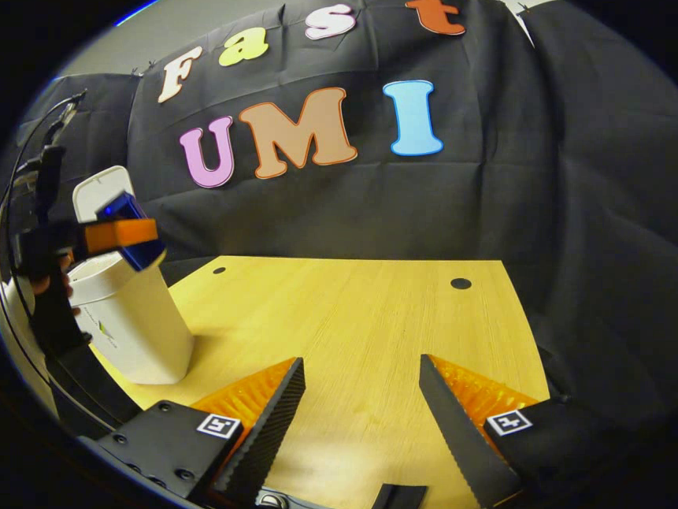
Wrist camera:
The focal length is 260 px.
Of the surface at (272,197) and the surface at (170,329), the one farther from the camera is the surface at (272,197).
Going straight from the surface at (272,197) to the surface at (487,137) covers 31.4 inches.
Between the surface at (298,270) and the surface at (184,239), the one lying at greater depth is the surface at (184,239).
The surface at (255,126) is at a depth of 32.4 inches.
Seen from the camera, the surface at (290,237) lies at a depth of 38.7 inches.
